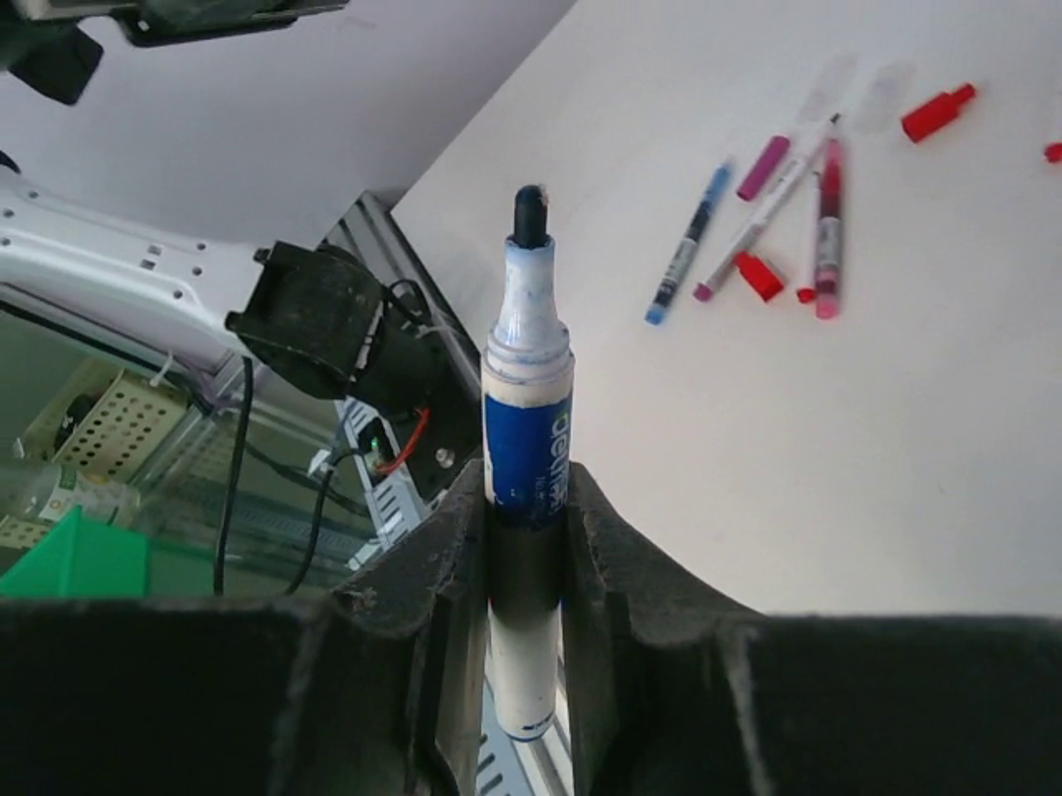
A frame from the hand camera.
1. Suppose a depth-based mist overlay is applied to the picture. Which of the blue-labelled pen at <528, 364> or the blue pen at <676, 272> would be hidden less by the mist?
the blue-labelled pen
2. Consider two claims. First: the blue pen at <676, 272> is farther from the lens than the blue-labelled pen at <528, 364>. Second: the blue-labelled pen at <528, 364> is farther from the lens than the blue pen at <676, 272>. Which one is correct, the first claim or the second claim?
the first claim
